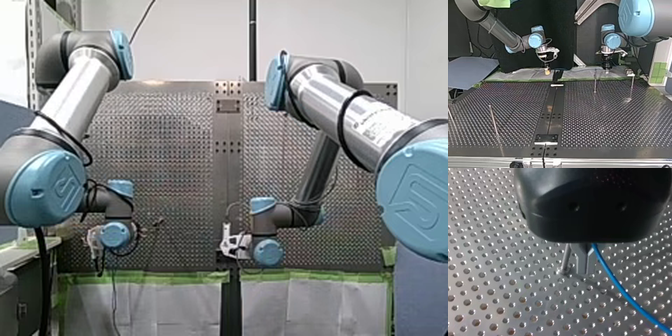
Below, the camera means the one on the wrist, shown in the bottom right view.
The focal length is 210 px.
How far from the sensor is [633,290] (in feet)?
0.962

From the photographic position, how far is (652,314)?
27.3cm

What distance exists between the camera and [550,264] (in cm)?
30.5

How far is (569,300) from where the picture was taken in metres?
0.272

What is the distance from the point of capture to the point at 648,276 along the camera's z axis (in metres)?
0.310

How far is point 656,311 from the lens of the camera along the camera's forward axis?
10.89 inches

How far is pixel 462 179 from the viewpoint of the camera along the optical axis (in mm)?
393

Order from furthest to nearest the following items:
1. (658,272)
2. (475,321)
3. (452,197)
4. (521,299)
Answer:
(452,197) → (658,272) → (521,299) → (475,321)

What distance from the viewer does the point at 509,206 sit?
0.365m

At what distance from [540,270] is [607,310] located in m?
0.105

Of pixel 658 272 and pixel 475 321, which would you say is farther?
pixel 658 272

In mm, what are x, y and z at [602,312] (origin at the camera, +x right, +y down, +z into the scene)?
(55, 77, 267)

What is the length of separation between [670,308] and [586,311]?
11.9 centimetres

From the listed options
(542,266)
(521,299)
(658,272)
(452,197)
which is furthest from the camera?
(452,197)

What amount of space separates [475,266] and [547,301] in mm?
108

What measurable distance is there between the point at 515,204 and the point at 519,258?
0.373ft

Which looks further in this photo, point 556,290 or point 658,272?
point 658,272

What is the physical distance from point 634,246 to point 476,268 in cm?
24.2

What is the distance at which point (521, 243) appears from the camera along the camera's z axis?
320 mm

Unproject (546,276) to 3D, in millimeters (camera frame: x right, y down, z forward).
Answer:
(-19, 33, 291)

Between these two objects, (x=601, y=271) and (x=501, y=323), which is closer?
(x=501, y=323)

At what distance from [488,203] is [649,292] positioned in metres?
0.290

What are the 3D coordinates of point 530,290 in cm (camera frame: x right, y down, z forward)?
(-3.8, 5.0, 27.5)
